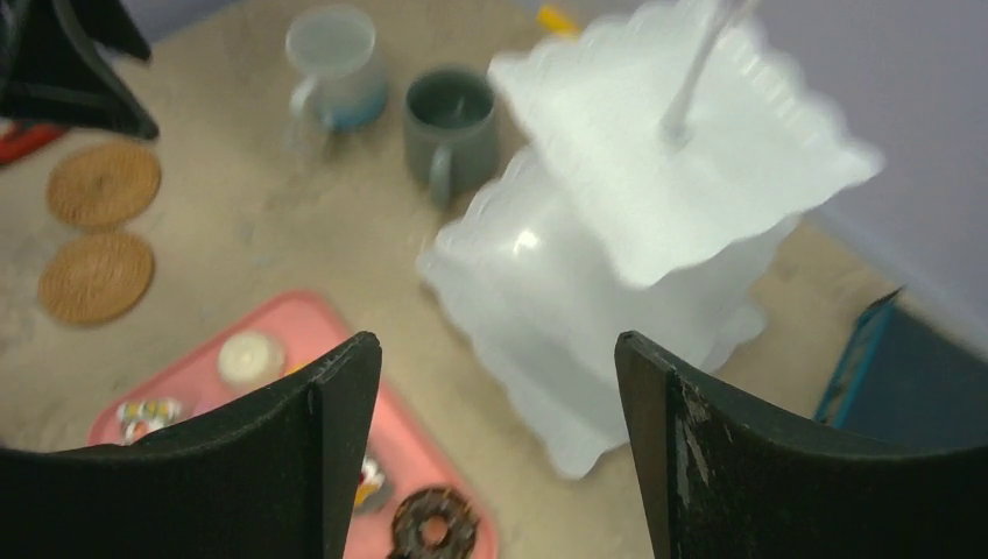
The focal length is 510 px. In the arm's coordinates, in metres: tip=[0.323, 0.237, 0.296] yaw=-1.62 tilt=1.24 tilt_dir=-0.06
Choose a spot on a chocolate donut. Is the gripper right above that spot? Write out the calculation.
Chocolate donut: pixel (433, 511)
Spot straight below the gripper: (492, 427)
Gap right in the picture ≈ -0.046 m
Gap up in the picture ≈ -0.067 m
Picture right, in the arm's axes = (cos(yaw), sin(yaw)) = (cos(-1.62), sin(-1.62)) = (-0.049, -0.999)
Picture up, in the arm's axes = (-sin(yaw), cos(yaw)) = (0.999, -0.049)
Move = gap right * picture right + gap up * picture up = -0.046 * (-0.049, -0.999) + (-0.067) * (0.999, -0.049) = (-0.065, 0.049) m
New position = tip + move = (0.323, 0.237) + (-0.065, 0.049) = (0.258, 0.286) m
Distance to move = sqrt((-0.065)^2 + 0.049^2) = 0.081 m
Lined up (within 0.02 m)? 0.081 >= 0.02, so no
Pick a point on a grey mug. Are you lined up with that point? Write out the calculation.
Grey mug: pixel (464, 113)
Spot straight below the gripper: (492, 427)
Gap right in the picture ≈ -0.031 m
Gap up in the picture ≈ 0.321 m
Picture right, in the arm's axes = (cos(yaw), sin(yaw)) = (cos(-1.62), sin(-1.62)) = (-0.049, -0.999)
Picture up, in the arm's axes = (-sin(yaw), cos(yaw)) = (0.999, -0.049)
Move = gap right * picture right + gap up * picture up = -0.031 * (-0.049, -0.999) + 0.321 * (0.999, -0.049) = (0.322, 0.015) m
New position = tip + move = (0.323, 0.237) + (0.322, 0.015) = (0.645, 0.252) m
Distance to move = sqrt(0.322^2 + 0.015^2) = 0.322 m
Lined up (within 0.02 m)? 0.322 >= 0.02, so no
